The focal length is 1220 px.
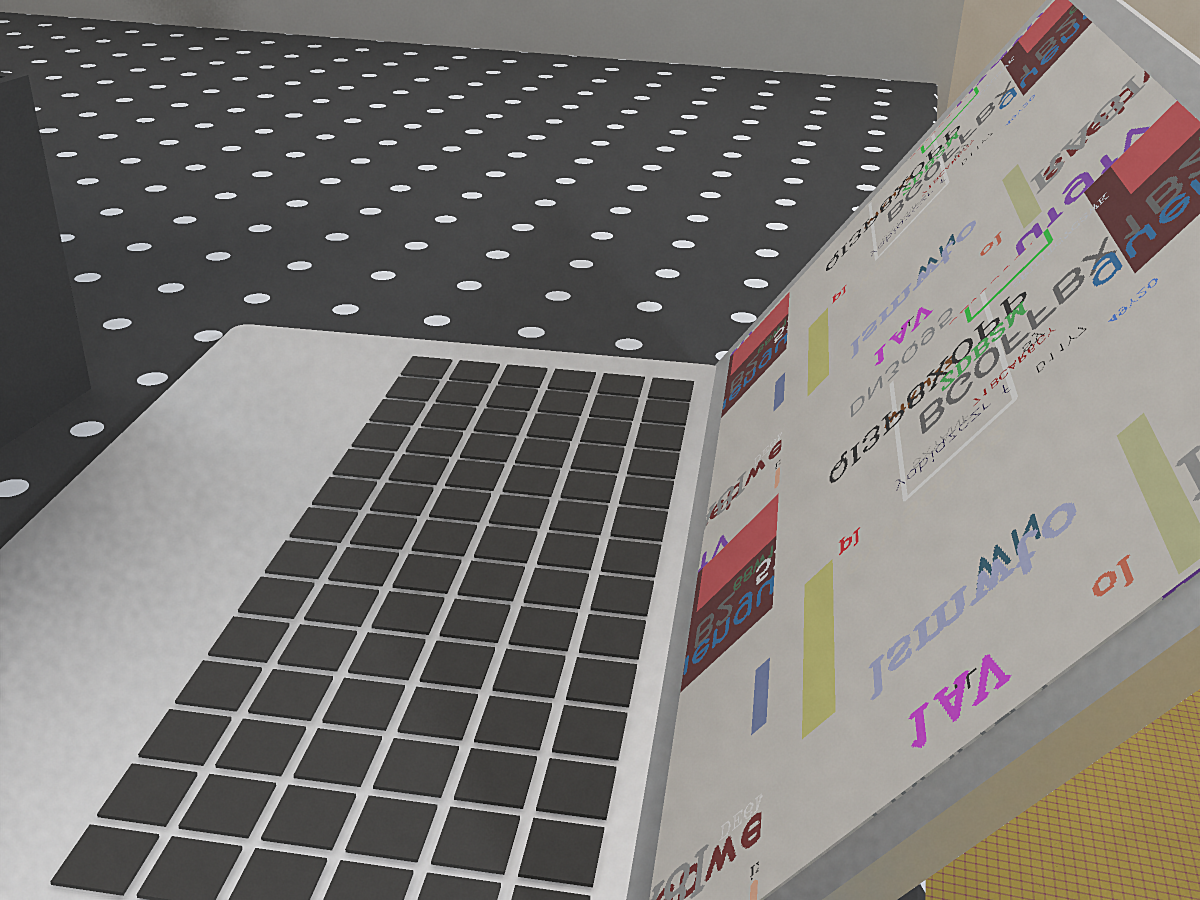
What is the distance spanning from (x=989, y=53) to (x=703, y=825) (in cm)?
295.9

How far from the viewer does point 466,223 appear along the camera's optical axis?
65.8cm

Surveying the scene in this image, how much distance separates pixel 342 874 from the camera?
257 mm

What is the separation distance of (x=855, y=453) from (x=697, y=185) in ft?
1.504

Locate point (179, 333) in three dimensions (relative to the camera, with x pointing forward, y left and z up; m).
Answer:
(0.525, 0.181, 0.050)

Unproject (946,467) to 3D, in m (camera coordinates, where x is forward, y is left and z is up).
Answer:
(0.250, -0.071, -0.004)

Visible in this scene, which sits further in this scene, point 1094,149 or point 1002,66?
point 1002,66

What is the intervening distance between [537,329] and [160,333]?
0.530ft

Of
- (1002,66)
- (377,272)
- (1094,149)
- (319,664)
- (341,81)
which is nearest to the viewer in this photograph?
(1094,149)

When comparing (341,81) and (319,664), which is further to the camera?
(341,81)

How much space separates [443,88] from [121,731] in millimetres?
718

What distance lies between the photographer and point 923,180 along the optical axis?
0.393 m

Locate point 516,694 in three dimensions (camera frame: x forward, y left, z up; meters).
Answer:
(0.309, 0.021, -0.062)

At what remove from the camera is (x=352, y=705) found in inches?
11.92

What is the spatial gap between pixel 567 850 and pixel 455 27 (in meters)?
0.916

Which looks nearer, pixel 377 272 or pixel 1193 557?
pixel 1193 557

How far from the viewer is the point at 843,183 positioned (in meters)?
0.738

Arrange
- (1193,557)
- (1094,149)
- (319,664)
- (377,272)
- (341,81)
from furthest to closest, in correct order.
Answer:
(341,81) > (377,272) > (319,664) > (1094,149) > (1193,557)

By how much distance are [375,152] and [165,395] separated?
0.365 metres

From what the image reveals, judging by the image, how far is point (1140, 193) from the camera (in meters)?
0.252

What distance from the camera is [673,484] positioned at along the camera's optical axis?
1.312 feet

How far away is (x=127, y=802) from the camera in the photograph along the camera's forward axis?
27.3cm

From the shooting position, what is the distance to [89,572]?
1.151 ft
